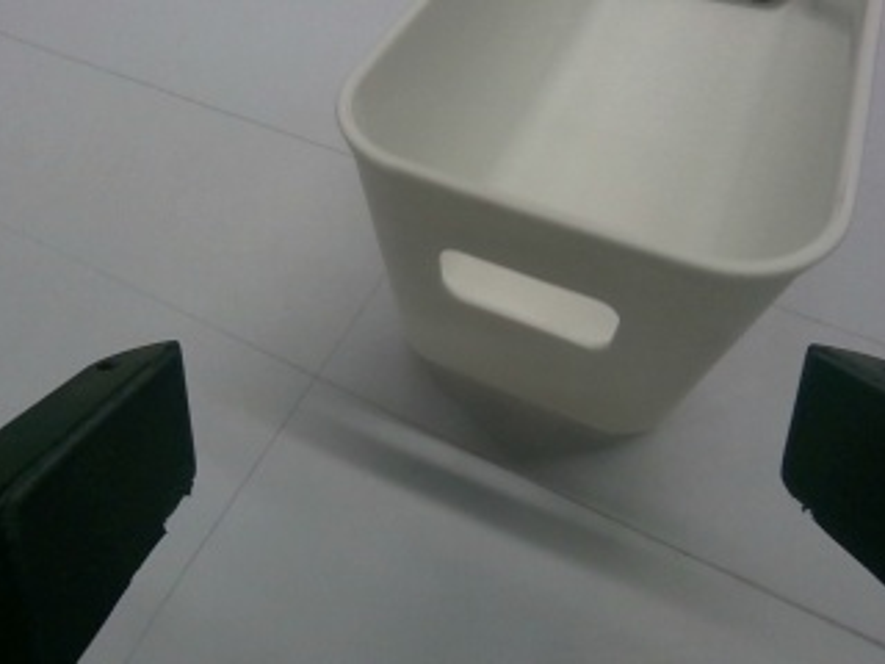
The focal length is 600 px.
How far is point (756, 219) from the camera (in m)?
0.220
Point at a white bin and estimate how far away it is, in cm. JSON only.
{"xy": [620, 208], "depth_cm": 23.2}
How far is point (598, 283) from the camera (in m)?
0.117
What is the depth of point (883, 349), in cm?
20.0
